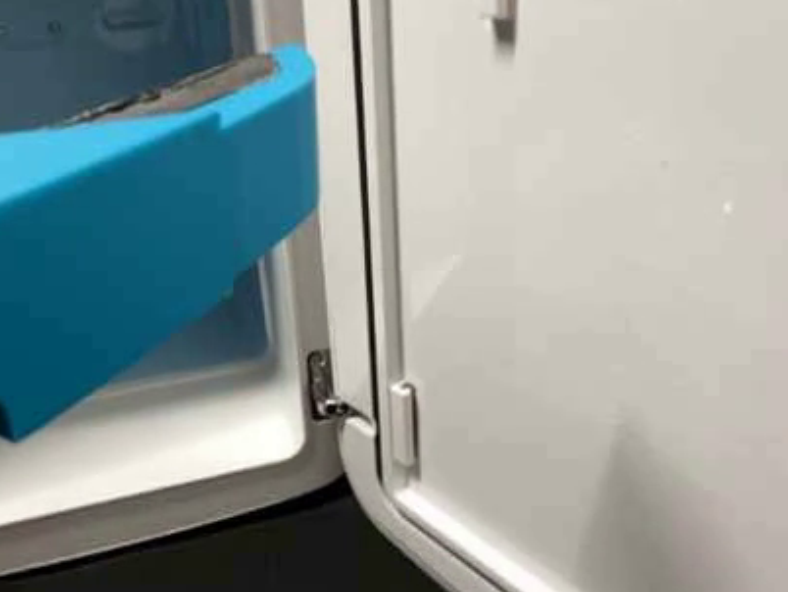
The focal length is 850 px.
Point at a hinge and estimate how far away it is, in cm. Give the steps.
Pixel: (326, 404)
Endpoints: (310, 355), (335, 418)
Apparent size = √((335 - 310)² + (418 - 355)²) = 68 px
Physical size ≈ 2.8 cm
Distance = focal length × physical size / apparent size = 850 × 2.8 / 68 = 35.0 cm
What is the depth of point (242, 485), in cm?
37.1
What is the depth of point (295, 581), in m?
0.345
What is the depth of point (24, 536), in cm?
35.2
